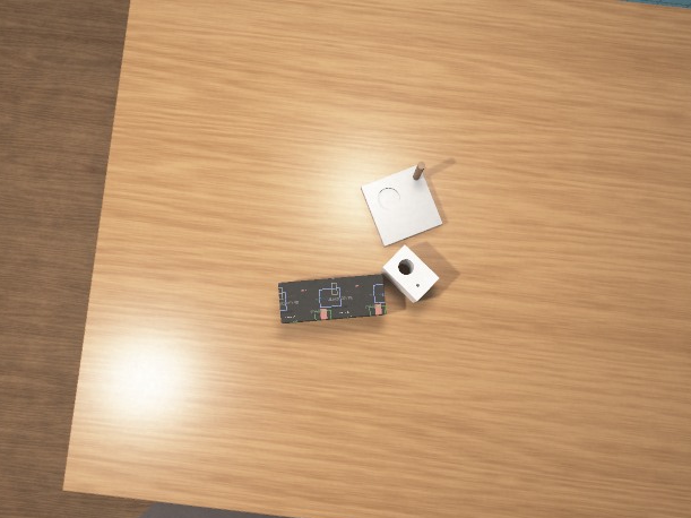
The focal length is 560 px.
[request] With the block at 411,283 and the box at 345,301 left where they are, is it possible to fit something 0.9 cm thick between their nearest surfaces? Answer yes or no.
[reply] no
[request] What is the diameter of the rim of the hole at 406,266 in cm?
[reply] 2.3
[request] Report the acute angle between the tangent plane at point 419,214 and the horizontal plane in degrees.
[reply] 0
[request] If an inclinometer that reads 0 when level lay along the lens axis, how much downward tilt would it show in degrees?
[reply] 82
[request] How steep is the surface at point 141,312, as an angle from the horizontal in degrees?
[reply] 0
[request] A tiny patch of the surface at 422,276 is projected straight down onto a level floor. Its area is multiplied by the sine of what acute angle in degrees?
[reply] 90
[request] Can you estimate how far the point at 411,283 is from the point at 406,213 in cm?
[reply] 11.9
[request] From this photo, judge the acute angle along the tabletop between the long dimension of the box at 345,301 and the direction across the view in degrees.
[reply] 5
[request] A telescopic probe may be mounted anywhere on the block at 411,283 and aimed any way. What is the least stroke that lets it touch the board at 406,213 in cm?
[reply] 1.3
